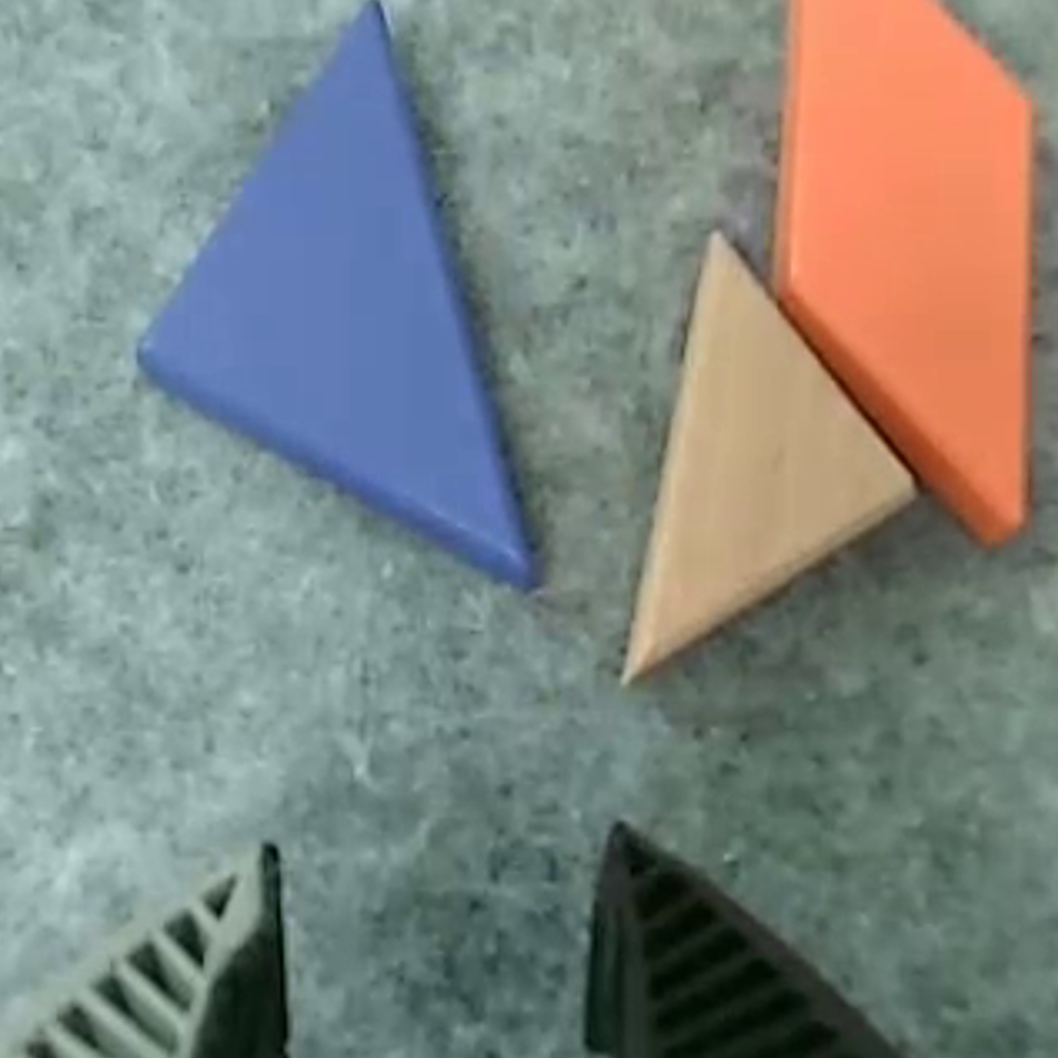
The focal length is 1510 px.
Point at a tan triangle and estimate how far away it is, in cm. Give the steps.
Location: (755, 472)
Endpoints: (666, 457), (905, 503)
Size in the image = √((905 − 666)² + (503 − 457)²) = 243 px
Physical size ≈ 2.4 cm
Depth = focal length × physical size / size in the image = 1510 × 2.4 / 243 = 14.9 cm
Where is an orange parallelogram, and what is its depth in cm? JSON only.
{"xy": [909, 205], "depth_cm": 16.1}
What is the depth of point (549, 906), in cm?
15.5
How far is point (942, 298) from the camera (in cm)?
15.9
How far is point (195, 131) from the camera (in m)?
0.172
